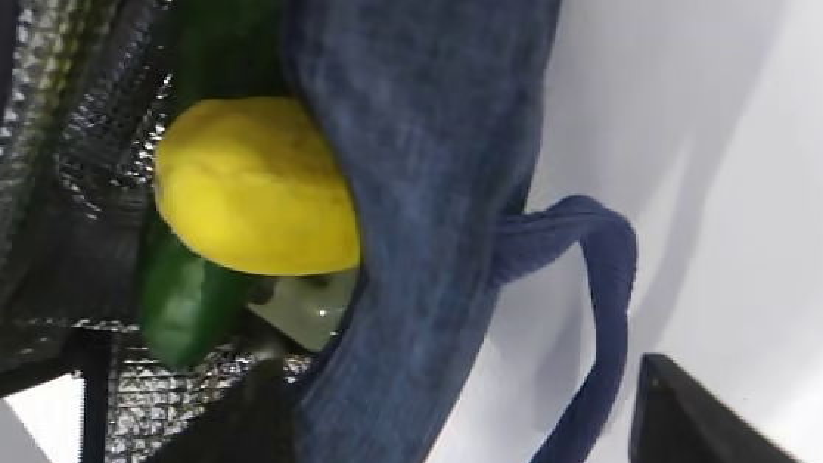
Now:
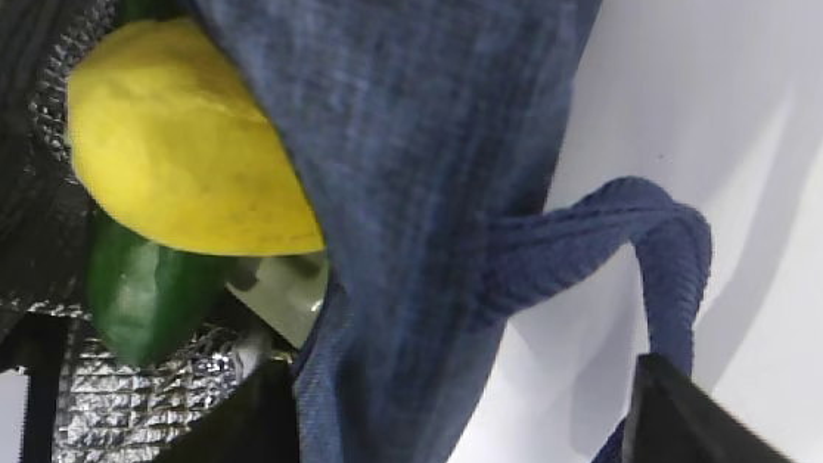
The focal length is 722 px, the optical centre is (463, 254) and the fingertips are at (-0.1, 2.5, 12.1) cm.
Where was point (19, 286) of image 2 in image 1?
[65, 307]
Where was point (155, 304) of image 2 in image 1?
[198, 311]
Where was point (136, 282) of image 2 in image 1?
[183, 293]
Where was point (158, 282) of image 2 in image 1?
[203, 292]
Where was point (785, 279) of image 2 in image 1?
[694, 276]
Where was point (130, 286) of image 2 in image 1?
[178, 297]
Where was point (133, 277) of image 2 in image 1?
[181, 289]
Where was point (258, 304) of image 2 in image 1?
[273, 315]
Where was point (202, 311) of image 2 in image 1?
[230, 321]
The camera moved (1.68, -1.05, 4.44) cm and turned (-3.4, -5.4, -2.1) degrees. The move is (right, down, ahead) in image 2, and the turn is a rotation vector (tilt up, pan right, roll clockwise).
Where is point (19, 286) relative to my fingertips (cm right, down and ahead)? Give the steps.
Match in image 1: (65, 307)
Lens distortion: small
With the camera's turn undone = (65, 307) rotated by (3.4, 5.4, 2.1) degrees = (149, 250)
Shift in x = 149 - 19 = 130 px
Pixels from centre = 149 - 463 = -314 px
Depth = (focal length * move right - pixels from centre * move ahead) / shift = (722 * 1.68 - (-314) * 4.44) / 130 = (1212.96 - (-1394.16)) / 130 = 2607.12 / 130 = 20.1 cm
Right of the camera: about -12.2 cm
Down from the camera: about 0.9 cm
Offset = (right, down, depth) - fingertips = (-12.2, 0.9, 20.1) - (-0.1, 2.5, 12.1) = (-12.1, -1.6, 8.0) cm
Between the fingers? no
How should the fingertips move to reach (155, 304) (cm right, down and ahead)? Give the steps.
Match in image 1: (198, 311)
Lens distortion: small
With the camera's turn undone = (198, 311) rotated by (3.4, 5.4, 2.1) degrees = (272, 259)
Shift in x = 272 - 155 = 117 px
Pixels from centre = 272 - 463 = -191 px
Depth = (focal length * move right - pixels from centre * move ahead) / shift = (722 * 1.68 - (-191) * 4.44) / 117 = (1212.96 - (-848.04)) / 117 = 2061 / 117 = 17.6 cm
Right of the camera = (x - centre x) * depth / focal length = (155 - 463) * 17.6 / 722 = -7.5 cm
Down from the camera = (y - centre y) * depth / focal length = (304 - 254) * 17.6 / 722 = 1.2 cm
Offset = (right, down, depth) - fingertips = (-7.5, 1.2, 17.6) - (-0.1, 2.5, 12.1) = (-7.4, -1.3, 5.5) cm
Between the fingers? no
